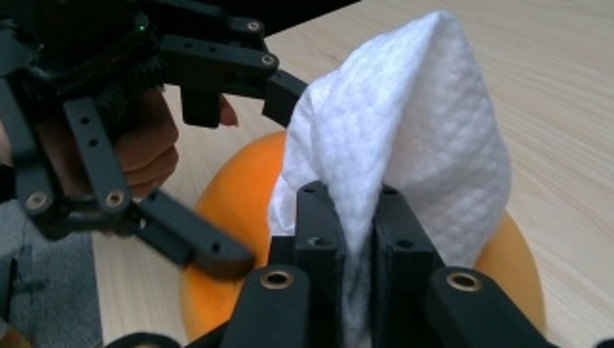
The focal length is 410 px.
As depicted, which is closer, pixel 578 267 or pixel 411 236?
pixel 411 236

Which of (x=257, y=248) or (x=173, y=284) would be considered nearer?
(x=257, y=248)

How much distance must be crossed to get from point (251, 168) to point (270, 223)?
0.034 meters

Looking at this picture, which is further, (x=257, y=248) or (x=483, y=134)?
(x=257, y=248)

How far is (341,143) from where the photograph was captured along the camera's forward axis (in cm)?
8.7

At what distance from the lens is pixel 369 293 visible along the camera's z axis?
0.084 m

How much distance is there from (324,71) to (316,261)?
1.179 feet

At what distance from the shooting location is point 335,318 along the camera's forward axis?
0.074 meters

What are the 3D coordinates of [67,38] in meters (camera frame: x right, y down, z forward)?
(-0.091, -0.051, 0.157)

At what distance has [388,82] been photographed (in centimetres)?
8.0

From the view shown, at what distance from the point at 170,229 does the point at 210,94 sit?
84mm

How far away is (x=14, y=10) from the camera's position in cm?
14.3

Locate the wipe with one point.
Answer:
(405,116)

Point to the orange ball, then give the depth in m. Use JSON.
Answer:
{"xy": [229, 191], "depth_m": 0.146}

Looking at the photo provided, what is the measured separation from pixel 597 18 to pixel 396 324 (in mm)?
443

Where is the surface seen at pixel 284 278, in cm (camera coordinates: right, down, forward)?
(-0.4, 1.7, 6.8)

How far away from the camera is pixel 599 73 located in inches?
12.70

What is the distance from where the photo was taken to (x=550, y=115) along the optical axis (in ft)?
0.970

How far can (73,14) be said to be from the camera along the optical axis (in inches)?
6.04
